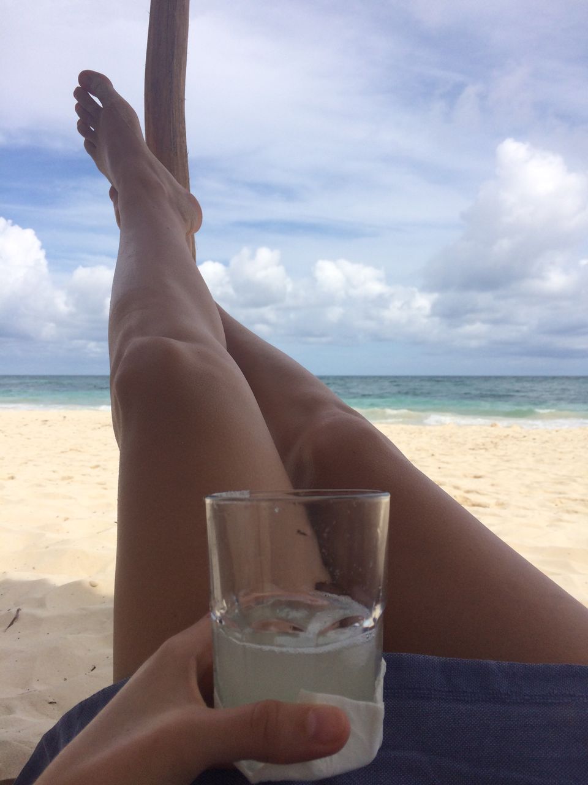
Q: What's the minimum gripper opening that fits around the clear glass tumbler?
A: 0.083 meters
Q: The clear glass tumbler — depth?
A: 0.365 meters
